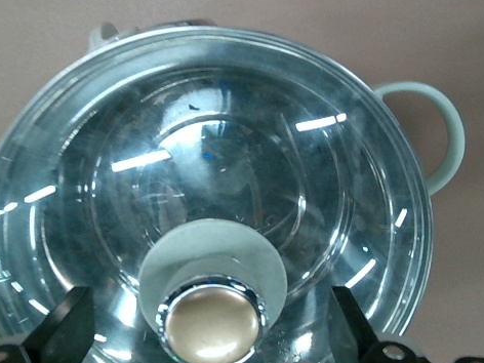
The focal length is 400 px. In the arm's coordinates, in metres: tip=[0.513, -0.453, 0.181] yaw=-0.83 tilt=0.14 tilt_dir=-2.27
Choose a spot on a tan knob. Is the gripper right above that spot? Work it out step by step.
Tan knob: pixel (210, 329)
Going straight down, the gripper lands at: (212, 295)
Error right in the image ≈ -0.001 m
Error up in the image ≈ -0.010 m
Image right, in the arm's axes = (cos(yaw), sin(yaw)) = (cos(-0.83), sin(-0.83)) = (0.675, -0.738)
Image up, in the arm's axes = (-sin(yaw), cos(yaw)) = (0.738, 0.675)
Move = error right × image right + error up × image up = -0.001 × (0.675, -0.738) + (-0.010) × (0.738, 0.675) = (-0.008, -0.006) m
Target = tip + move = (0.513, -0.453) + (-0.008, -0.006) = (0.505, -0.459) m
Distance to move = √((-0.008)² + (-0.006)²) = 0.010 m
Lined up (within 0.02 m)? 0.010 < 0.02, so yes
